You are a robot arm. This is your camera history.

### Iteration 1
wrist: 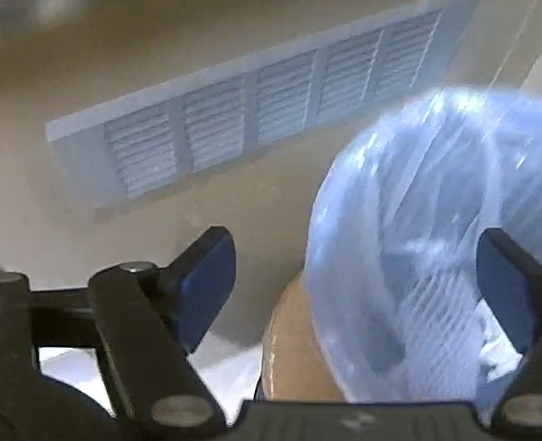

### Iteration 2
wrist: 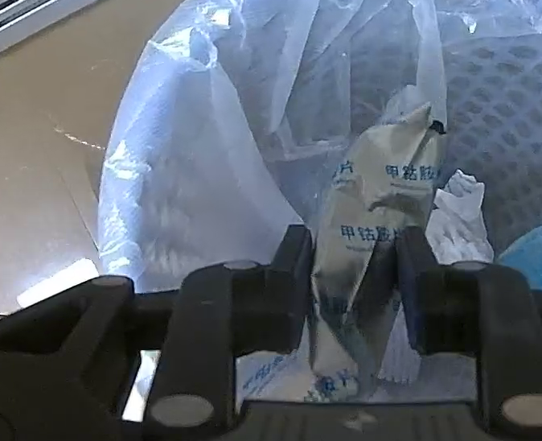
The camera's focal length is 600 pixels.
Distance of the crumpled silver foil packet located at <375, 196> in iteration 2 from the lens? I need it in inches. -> 6.1
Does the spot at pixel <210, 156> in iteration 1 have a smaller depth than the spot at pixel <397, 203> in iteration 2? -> no
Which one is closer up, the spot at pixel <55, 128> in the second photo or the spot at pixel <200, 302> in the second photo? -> spot at pixel <200, 302> in the second photo
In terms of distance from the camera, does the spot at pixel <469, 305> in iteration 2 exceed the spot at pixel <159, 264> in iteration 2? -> no
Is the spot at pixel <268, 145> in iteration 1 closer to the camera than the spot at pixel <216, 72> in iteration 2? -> no
